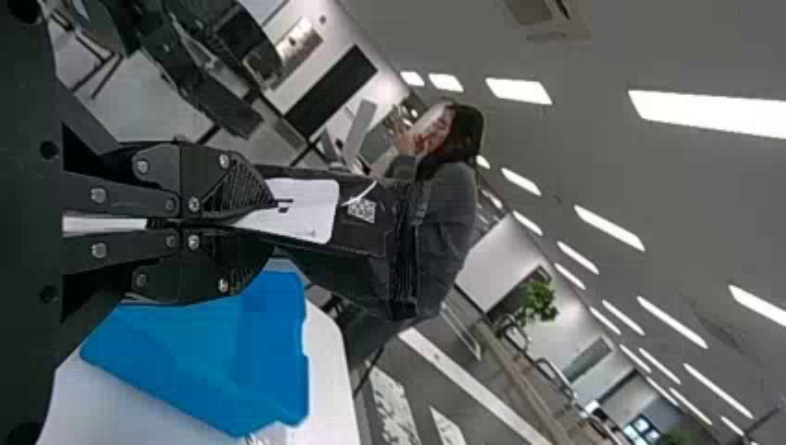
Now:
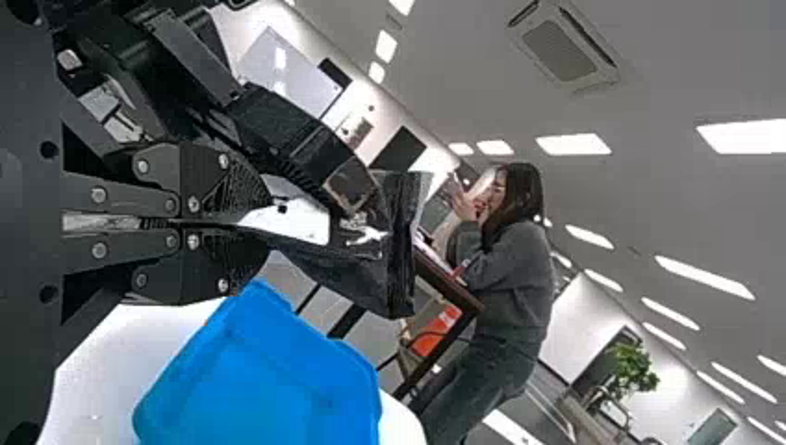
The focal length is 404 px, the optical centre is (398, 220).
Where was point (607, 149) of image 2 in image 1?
[548, 99]
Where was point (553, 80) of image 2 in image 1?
[510, 22]
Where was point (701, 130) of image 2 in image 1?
[632, 94]
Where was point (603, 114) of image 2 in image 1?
[551, 64]
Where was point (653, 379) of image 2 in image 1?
[553, 311]
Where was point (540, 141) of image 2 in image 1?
[489, 82]
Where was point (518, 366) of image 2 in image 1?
[434, 291]
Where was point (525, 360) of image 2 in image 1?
[441, 287]
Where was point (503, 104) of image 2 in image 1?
[459, 38]
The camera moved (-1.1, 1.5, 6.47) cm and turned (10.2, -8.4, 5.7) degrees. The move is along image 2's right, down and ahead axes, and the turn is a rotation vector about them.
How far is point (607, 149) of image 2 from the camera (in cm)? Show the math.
Match in image 1: (548, 99)
Lens distortion: small
Corrected for the turn = (548, 99) rotated by (-10.2, 8.4, -5.7) degrees = (602, 152)
Parallax in x = 602 − 607 = -5 px, too small to triangulate
Estimated depth ≈ 372.0 cm
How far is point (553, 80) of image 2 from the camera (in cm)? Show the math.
Match in image 1: (510, 22)
Lens distortion: small
Corrected for the turn = (510, 22) rotated by (-10.2, 8.4, -5.7) degrees = (550, 85)
Parallax in y = 85 − 80 = 5 px, too small to triangulate
Estimated depth ≈ 339.5 cm
